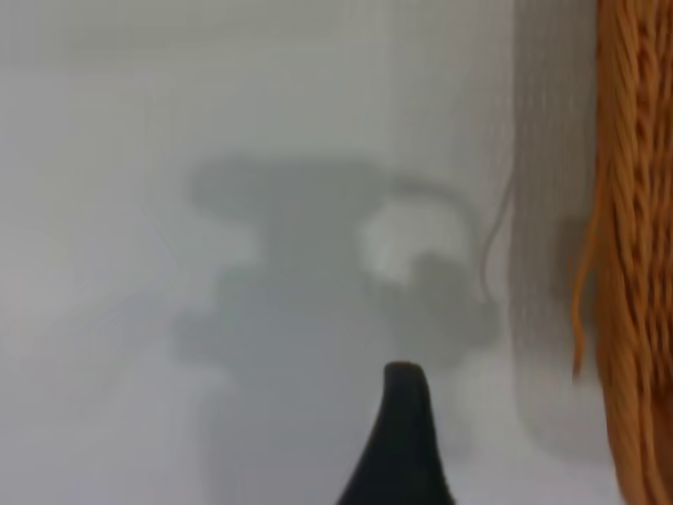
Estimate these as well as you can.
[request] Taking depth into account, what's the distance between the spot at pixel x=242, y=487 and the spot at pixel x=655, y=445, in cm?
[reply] 19.5 cm.
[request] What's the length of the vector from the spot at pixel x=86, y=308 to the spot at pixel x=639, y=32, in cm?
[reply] 27.8 cm.
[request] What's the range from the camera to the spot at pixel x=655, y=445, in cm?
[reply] 24.0 cm.
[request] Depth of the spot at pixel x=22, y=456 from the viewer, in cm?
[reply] 32.5 cm.
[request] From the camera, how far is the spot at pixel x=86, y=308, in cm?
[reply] 32.5 cm.
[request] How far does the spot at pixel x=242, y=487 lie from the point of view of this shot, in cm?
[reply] 32.9 cm.
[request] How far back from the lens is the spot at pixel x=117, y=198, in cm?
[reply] 32.6 cm.
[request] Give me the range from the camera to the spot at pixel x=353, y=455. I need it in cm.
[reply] 33.2 cm.
